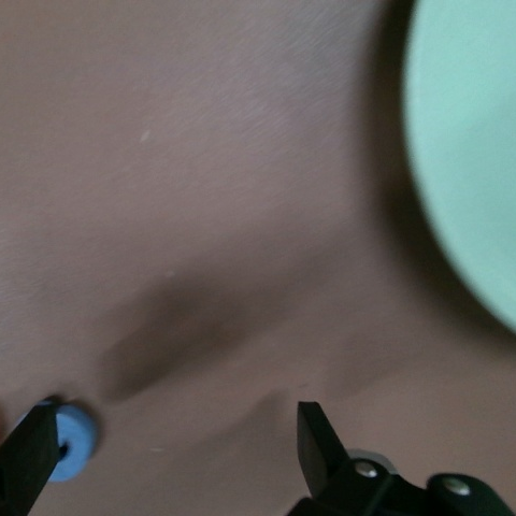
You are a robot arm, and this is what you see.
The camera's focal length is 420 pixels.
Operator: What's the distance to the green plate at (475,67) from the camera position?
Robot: 14.4 cm
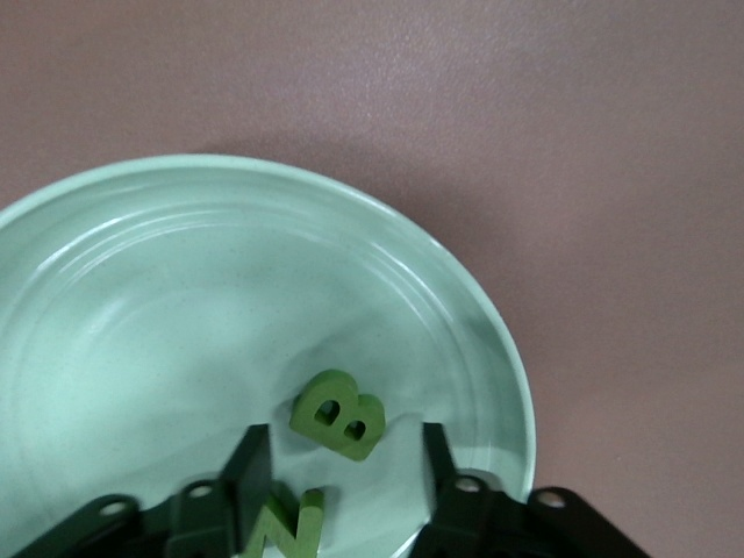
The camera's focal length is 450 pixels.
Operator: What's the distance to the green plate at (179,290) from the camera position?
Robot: 14.9 cm
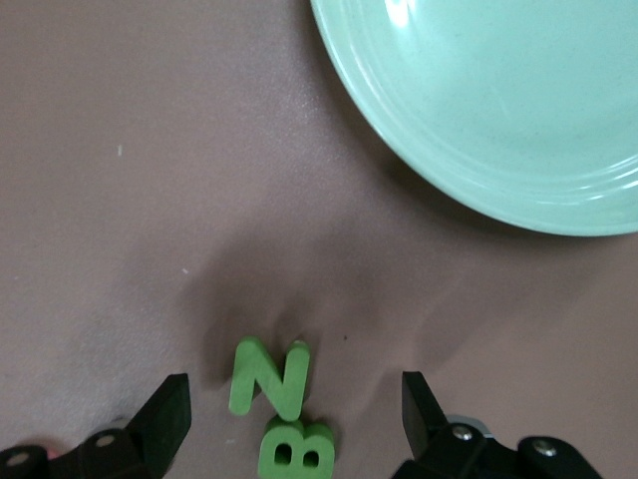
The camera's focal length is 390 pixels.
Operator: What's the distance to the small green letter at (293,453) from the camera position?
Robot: 15.9 cm
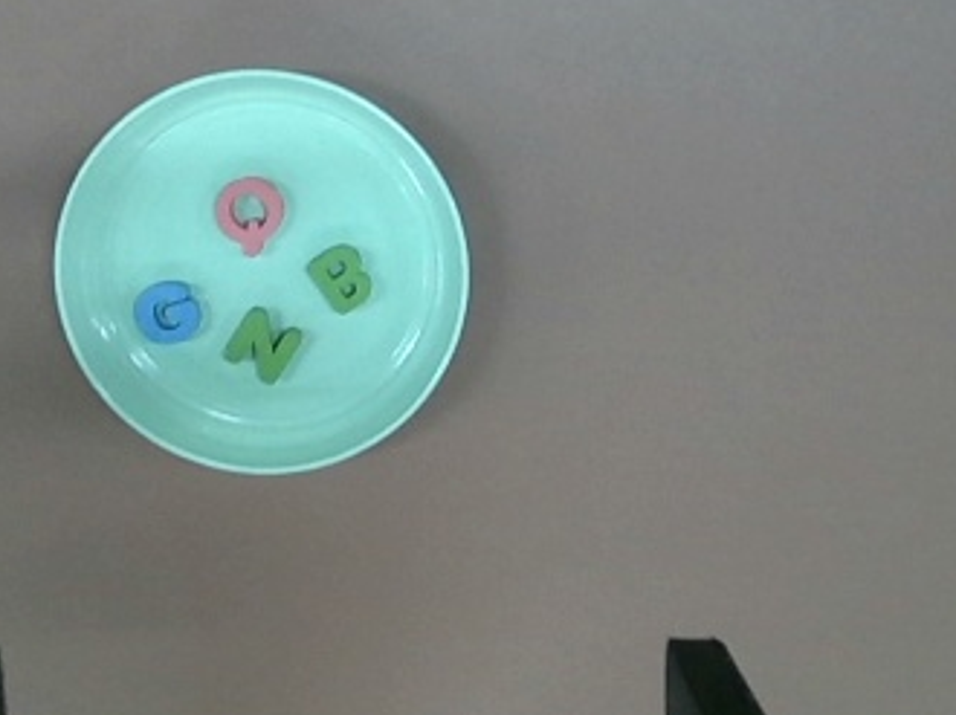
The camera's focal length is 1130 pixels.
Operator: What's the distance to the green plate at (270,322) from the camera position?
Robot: 56.2 cm
